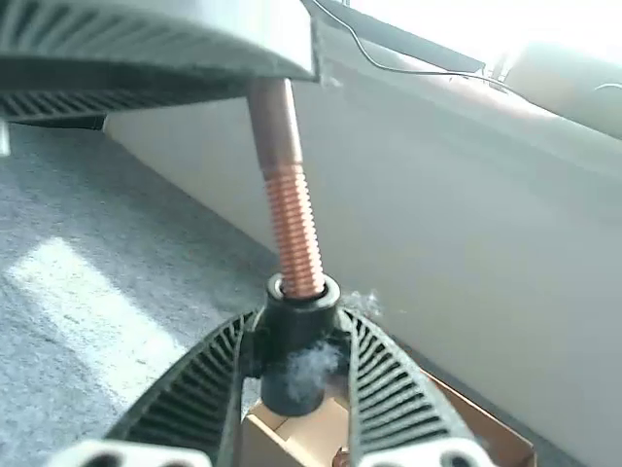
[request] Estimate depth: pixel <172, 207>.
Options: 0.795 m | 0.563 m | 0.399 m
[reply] 0.563 m
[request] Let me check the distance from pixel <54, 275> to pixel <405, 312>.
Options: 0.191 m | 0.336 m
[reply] 0.336 m
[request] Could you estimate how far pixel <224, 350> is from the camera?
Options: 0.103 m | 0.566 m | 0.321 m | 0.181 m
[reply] 0.103 m
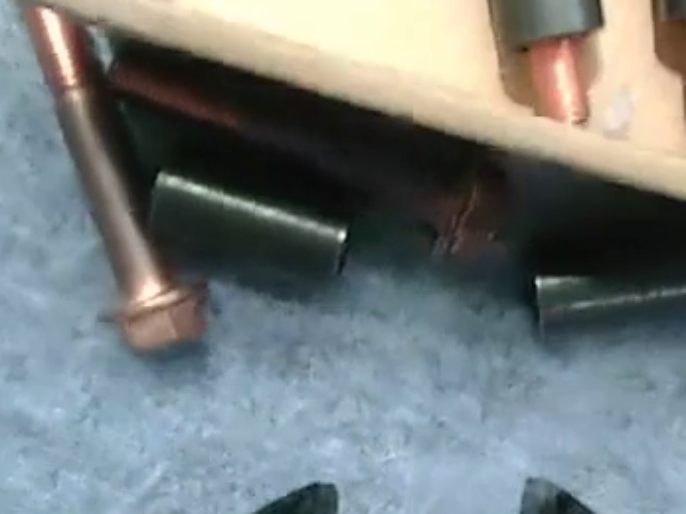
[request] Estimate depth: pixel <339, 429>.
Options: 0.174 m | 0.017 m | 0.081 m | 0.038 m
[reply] 0.174 m
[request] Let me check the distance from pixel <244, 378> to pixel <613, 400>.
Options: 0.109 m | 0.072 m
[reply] 0.072 m
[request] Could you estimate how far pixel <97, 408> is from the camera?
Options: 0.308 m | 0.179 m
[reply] 0.179 m
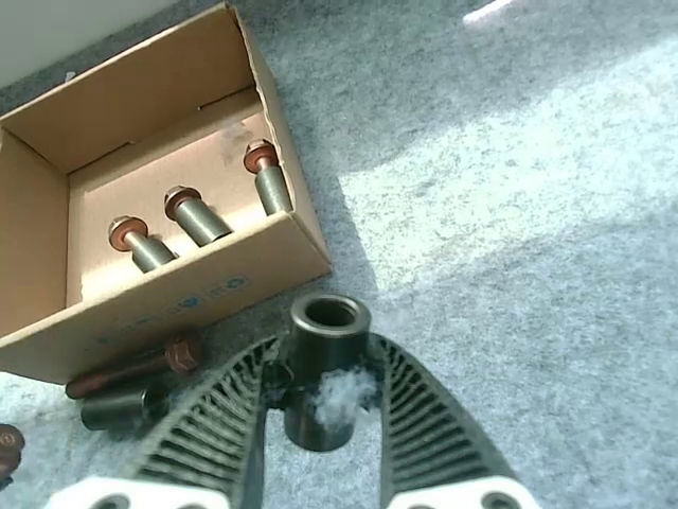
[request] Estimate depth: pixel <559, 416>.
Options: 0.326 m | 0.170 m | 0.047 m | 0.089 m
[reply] 0.170 m
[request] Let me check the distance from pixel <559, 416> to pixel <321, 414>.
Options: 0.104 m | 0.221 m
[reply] 0.104 m
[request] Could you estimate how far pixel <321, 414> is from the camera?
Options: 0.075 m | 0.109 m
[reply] 0.109 m
